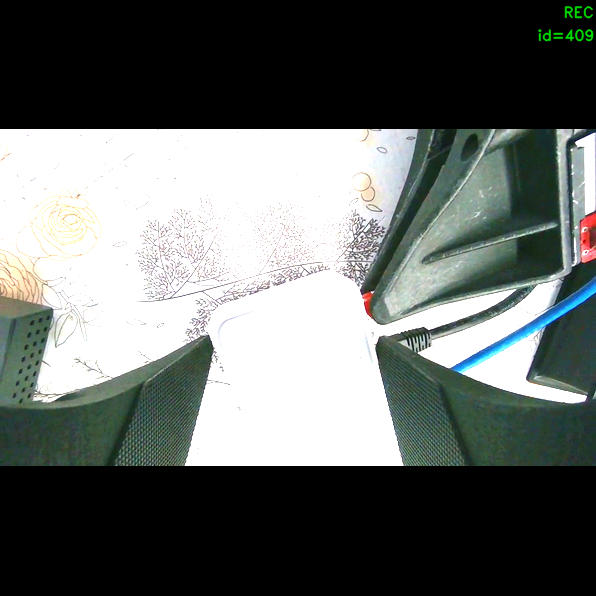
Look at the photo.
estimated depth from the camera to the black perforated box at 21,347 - 11.3cm.
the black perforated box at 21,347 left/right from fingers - Left: 10.3cm.
